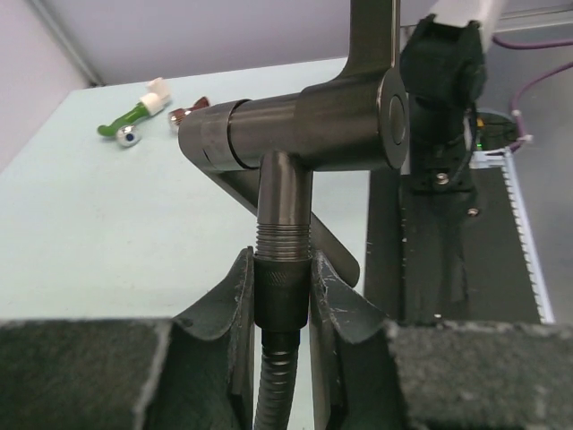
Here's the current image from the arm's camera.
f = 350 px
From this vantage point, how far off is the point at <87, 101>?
78.1 centimetres

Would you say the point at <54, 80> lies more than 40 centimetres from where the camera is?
yes

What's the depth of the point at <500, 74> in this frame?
52.3 centimetres

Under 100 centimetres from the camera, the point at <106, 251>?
yes

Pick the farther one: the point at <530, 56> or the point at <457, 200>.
the point at <530, 56>

